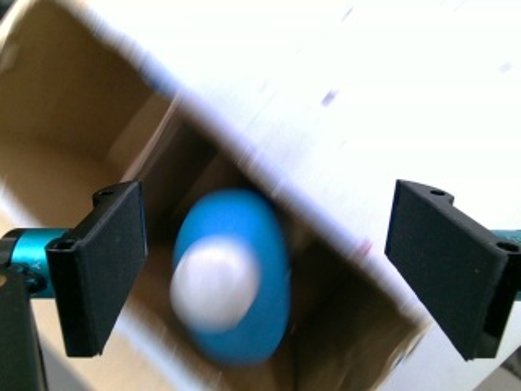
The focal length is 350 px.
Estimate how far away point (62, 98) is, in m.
0.245
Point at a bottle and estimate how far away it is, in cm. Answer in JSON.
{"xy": [233, 281], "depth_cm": 13.5}
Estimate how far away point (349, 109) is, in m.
0.309
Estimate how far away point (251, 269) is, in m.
0.138
